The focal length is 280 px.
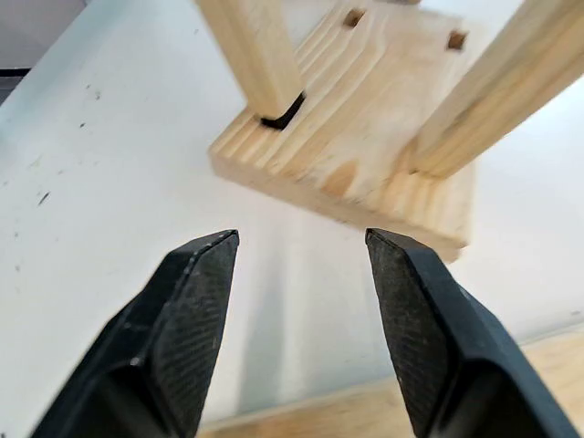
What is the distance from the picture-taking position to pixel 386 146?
0.514 feet

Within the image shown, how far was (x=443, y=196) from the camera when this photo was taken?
0.14 meters

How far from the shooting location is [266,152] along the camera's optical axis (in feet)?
0.51

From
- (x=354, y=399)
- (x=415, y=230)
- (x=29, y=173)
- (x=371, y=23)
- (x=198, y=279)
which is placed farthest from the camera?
(x=371, y=23)

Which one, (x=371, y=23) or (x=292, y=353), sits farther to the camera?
(x=371, y=23)

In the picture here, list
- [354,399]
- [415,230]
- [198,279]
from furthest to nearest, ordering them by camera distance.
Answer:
[415,230] > [354,399] > [198,279]

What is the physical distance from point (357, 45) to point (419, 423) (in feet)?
0.74

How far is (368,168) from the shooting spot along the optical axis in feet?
0.49

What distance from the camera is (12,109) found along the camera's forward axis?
0.669 ft

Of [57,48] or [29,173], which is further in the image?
[57,48]

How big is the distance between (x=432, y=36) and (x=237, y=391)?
0.856 feet

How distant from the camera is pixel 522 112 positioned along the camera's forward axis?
0.10 m

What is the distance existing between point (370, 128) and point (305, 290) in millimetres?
101

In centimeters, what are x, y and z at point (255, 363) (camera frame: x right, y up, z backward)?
(-1.9, -5.8, -11.7)

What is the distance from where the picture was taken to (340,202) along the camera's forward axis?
5.66 inches

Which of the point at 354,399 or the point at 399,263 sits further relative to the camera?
the point at 354,399

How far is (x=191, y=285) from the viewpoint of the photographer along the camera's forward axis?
65 mm

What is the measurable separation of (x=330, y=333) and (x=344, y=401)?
2.6 cm

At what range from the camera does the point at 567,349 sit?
0.12 meters

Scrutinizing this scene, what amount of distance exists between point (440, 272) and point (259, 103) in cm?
13.0

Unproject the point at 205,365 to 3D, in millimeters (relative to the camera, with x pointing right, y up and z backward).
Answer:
(-25, -37, -73)

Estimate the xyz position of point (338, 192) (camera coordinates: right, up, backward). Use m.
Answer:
(0.020, 0.017, -0.143)

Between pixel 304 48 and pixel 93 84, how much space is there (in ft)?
0.55
